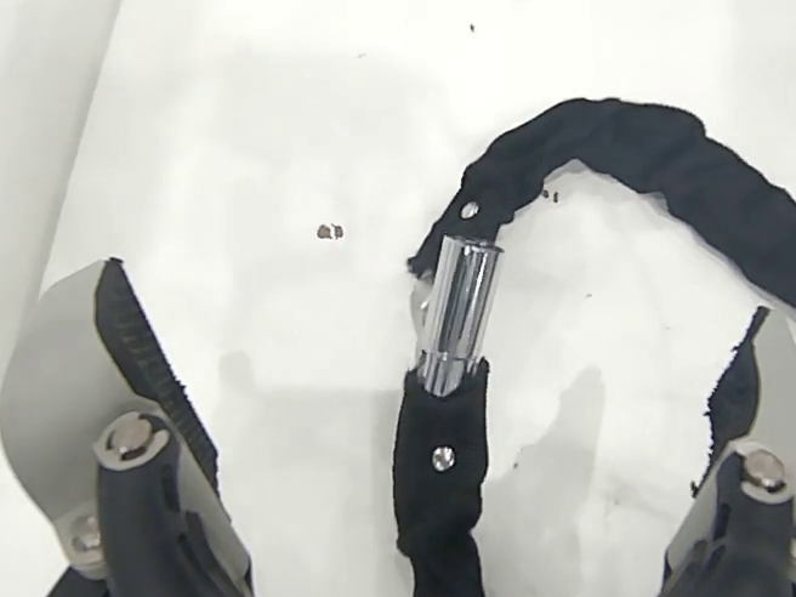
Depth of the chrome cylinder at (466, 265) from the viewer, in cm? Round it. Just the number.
17
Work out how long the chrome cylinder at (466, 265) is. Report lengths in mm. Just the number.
46
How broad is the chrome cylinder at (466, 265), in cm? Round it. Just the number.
2
